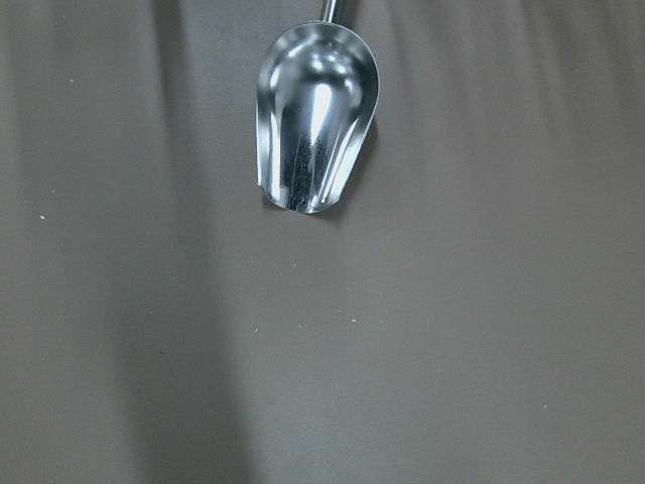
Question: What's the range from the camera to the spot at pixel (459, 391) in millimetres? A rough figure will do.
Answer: ~395 millimeters.

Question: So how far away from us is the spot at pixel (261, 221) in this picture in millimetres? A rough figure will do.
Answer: ~395 millimeters.

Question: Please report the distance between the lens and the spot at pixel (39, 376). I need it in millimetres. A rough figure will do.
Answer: ~376 millimeters.

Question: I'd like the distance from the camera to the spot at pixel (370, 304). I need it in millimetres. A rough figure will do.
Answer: ~395 millimeters.

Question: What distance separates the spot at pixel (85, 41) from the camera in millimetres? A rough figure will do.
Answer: ~396 millimeters.

